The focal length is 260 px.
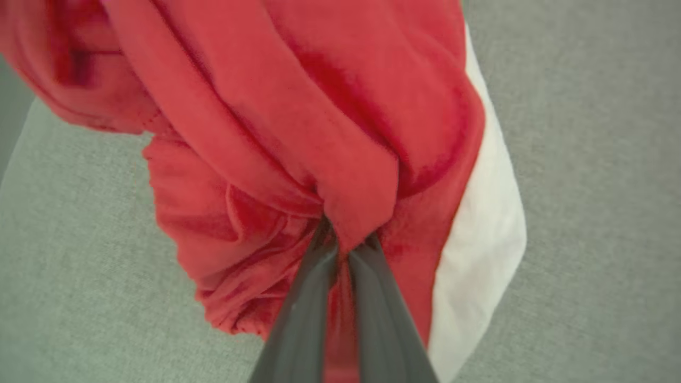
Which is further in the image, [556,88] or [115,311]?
[115,311]

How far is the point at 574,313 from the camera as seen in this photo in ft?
0.333

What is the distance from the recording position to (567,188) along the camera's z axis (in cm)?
10.1

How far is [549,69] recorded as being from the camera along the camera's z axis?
10.2cm

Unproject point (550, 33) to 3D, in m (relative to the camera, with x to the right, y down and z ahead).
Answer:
(0.088, -0.062, 0.102)

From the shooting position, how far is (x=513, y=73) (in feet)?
0.339

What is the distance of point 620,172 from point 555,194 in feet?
0.096

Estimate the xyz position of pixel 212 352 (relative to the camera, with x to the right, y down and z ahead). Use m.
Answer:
(-0.059, 0.079, 0.118)

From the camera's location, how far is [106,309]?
0.414ft

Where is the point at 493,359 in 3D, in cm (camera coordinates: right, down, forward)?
(6.5, 7.3, 10.5)

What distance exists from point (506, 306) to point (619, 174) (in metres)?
0.071

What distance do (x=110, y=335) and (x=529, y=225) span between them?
20.5 cm

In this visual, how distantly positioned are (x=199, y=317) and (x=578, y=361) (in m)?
0.167

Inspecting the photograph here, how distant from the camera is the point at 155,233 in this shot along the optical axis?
0.121m

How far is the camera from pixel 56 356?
0.134 meters

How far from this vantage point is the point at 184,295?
0.391ft

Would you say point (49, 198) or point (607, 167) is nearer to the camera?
point (607, 167)

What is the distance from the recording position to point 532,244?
103 millimetres

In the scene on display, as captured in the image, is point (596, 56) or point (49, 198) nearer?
point (596, 56)

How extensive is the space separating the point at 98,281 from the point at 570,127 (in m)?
0.228

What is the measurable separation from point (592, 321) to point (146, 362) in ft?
0.675
